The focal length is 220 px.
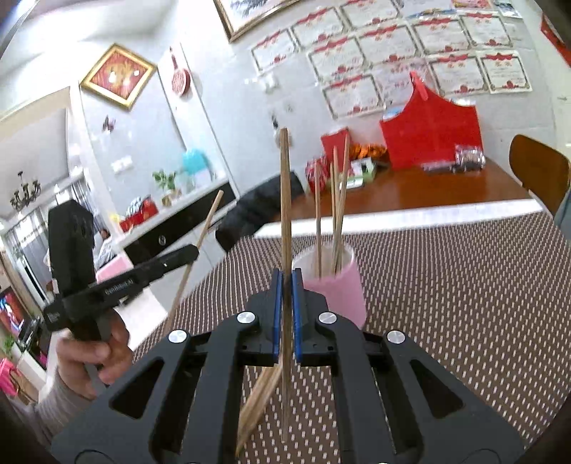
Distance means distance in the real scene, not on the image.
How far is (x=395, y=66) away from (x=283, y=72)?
0.570 m

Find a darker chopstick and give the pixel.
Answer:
(284, 192)

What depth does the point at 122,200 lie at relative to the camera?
1.127 m

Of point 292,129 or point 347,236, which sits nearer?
point 347,236

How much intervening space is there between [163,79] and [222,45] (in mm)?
663

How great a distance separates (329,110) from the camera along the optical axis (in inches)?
38.44

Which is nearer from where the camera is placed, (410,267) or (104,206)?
(410,267)

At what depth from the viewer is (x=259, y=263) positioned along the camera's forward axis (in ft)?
1.714

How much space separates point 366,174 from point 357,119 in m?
0.350

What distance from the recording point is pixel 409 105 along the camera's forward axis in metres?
0.618

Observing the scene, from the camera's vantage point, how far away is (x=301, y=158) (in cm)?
118.4

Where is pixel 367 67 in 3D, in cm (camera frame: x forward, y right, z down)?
(77.4, 36.6, -68.8)

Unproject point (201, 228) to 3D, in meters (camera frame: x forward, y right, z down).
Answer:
(1.293, -0.533, 0.055)

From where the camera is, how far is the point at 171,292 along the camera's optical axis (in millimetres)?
1059

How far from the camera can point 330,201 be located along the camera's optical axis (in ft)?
2.376

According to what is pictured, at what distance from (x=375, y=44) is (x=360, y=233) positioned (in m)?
0.877

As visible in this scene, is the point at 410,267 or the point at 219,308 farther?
the point at 219,308

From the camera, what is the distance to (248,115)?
1207 millimetres
